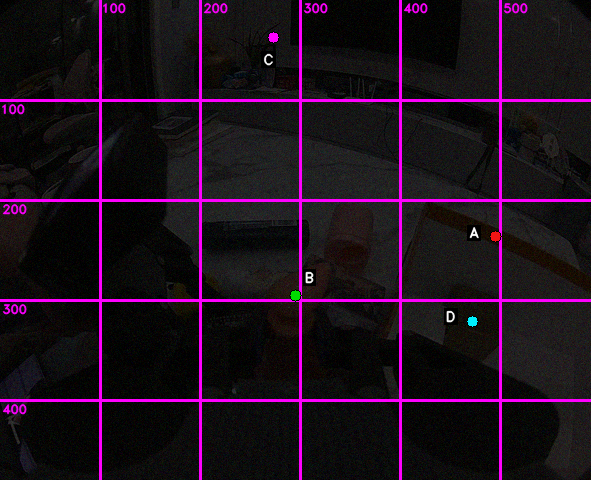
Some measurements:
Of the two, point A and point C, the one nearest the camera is point A.
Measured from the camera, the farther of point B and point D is point D.
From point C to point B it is 240.7 centimeters.
